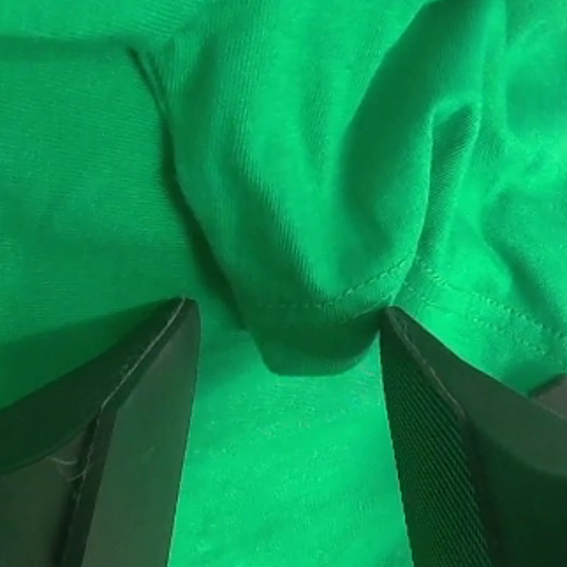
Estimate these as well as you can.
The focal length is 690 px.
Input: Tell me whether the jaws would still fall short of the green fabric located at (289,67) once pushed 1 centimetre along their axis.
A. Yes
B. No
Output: A
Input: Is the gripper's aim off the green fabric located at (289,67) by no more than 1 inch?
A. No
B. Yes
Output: A
